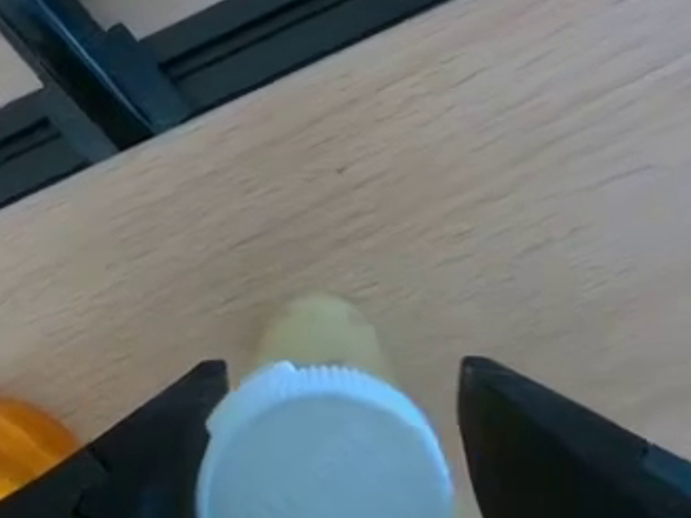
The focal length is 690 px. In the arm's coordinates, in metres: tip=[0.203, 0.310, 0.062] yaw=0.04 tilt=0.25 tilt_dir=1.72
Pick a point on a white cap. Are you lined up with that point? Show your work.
White cap: at (325, 497)
Where the gripper would land: (344, 390)
Gap right in the image: about -0.004 m
Gap up in the image: about 0.000 m
Image right, in the arm's axes = (cos(yaw), sin(yaw)) = (cos(0.04), sin(0.04)) = (0.999, 0.040)
Image up, in the arm's axes = (-sin(yaw), cos(yaw)) = (-0.040, 0.999)
Move = gap right * image right + gap up * image up = -0.004 * (0.999, 0.040) + 0.000 * (-0.040, 0.999) = (-0.004, 0.000) m
Goal = tip + move = (0.203, 0.310) + (-0.004, 0.000) = (0.199, 0.310) m
Length of the move = sqrt((-0.004)^2 + 0.000^2) = 0.004 m
Lined up (within 0.02 m)? 0.004 < 0.02, so yes
